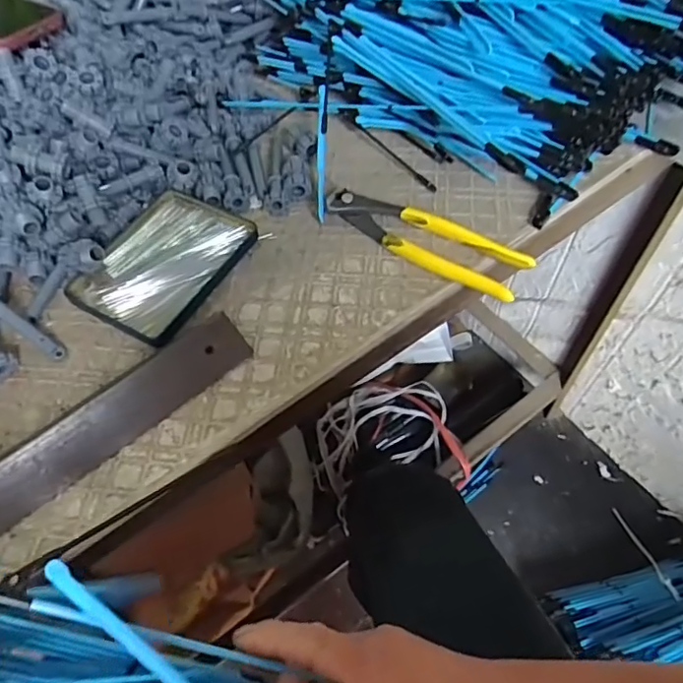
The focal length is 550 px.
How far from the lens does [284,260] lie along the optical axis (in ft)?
1.424

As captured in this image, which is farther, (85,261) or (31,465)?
(85,261)

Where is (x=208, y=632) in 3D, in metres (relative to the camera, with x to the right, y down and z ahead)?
(-0.234, 0.511, 0.964)

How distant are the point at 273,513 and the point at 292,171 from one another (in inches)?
28.33

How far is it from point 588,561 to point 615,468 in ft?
0.677

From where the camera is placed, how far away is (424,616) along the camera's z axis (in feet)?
1.614

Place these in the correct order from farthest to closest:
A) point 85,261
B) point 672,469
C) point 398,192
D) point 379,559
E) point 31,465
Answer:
point 672,469 → point 379,559 → point 398,192 → point 85,261 → point 31,465

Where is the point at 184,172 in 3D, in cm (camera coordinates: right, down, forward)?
(-12.8, -13.8, 44.9)

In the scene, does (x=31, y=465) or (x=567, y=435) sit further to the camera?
(x=567, y=435)

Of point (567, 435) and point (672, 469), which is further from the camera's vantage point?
point (567, 435)

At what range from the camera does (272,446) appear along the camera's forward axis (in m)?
1.060

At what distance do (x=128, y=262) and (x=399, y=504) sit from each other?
33.7 cm

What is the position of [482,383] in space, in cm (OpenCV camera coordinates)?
(32.0, 9.5, 124.4)

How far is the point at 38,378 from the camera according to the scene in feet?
1.261

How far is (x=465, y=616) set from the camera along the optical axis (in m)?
0.481

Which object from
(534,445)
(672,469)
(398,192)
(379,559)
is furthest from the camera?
(534,445)

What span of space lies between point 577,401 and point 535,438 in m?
0.116

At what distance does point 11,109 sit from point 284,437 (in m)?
0.738

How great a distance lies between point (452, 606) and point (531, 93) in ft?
1.427

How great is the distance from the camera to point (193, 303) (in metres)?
0.406

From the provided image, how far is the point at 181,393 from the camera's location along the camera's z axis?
367mm

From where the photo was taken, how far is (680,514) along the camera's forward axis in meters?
1.038

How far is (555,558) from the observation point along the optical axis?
1.031 metres
